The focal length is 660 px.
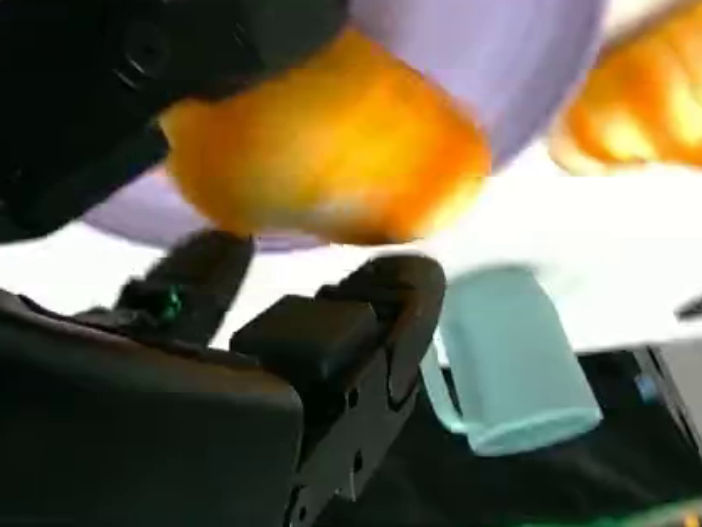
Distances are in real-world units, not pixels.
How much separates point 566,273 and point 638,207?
2.87 inches

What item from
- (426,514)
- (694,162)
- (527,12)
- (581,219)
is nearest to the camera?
(527,12)

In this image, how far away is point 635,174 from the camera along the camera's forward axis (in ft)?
1.12

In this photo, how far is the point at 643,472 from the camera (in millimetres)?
941

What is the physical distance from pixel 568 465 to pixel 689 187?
63.1 cm

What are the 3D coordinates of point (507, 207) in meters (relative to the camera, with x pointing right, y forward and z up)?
(0.080, 0.341, 0.029)

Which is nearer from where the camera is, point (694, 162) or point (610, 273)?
point (694, 162)

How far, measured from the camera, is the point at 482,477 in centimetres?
86.1

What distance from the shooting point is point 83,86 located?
0.09 meters

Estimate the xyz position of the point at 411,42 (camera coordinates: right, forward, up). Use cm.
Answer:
(2.0, 22.2, 7.5)

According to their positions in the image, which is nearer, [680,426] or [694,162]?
[694,162]

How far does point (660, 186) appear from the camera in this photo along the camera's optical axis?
1.173 ft

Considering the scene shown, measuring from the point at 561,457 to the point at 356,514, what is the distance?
300 mm

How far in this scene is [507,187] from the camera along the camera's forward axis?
0.32 meters

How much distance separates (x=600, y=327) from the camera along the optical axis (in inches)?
21.51

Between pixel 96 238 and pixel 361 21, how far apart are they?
14.8 cm

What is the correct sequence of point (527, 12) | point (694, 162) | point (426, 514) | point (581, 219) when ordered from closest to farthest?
point (527, 12) < point (694, 162) < point (581, 219) < point (426, 514)

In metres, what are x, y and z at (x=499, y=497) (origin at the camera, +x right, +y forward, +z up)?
(0.188, 0.860, -0.298)

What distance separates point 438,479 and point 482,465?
65mm

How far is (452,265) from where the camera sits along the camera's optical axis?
1.272ft

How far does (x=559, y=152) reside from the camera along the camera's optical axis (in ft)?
0.90

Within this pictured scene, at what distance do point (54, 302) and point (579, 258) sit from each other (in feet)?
1.00

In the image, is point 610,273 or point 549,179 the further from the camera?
point 610,273
